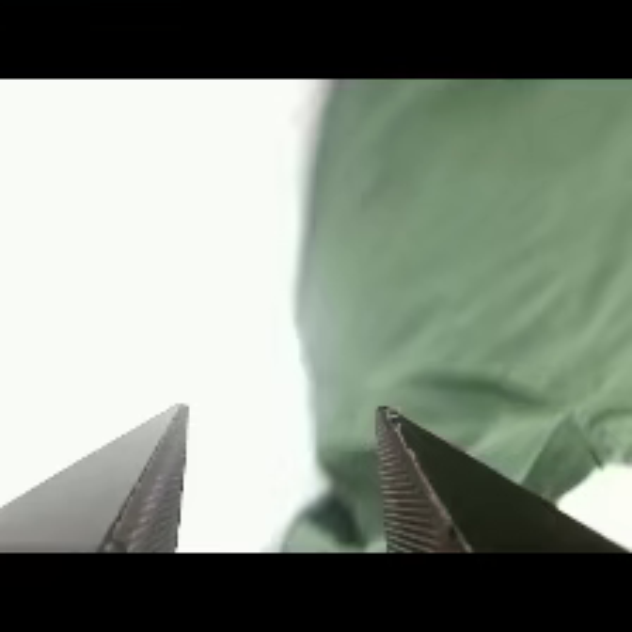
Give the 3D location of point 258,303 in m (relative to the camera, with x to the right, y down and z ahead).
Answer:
(-0.013, -0.008, 0.237)

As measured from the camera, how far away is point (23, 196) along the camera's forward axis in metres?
0.182

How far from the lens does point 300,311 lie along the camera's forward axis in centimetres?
24.7

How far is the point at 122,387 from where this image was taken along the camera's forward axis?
0.236 m

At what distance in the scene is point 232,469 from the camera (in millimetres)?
289

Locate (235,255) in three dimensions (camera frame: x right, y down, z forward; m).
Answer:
(-0.019, -0.023, 0.220)

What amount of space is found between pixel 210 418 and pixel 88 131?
12.4 centimetres

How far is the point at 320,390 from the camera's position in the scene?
279 millimetres

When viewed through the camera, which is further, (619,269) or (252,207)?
(619,269)

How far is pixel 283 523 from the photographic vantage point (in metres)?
0.330

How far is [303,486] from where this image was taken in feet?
1.043

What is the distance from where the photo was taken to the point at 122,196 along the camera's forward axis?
0.632 feet

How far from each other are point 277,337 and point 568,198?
0.416ft

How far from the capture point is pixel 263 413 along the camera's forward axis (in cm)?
27.4

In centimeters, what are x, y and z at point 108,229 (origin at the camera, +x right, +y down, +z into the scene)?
(-5.4, -2.8, 19.8)

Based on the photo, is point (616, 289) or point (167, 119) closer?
point (167, 119)

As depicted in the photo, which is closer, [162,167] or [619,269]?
[162,167]

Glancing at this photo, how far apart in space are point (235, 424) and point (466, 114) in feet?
0.472

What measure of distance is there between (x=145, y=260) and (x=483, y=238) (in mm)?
131
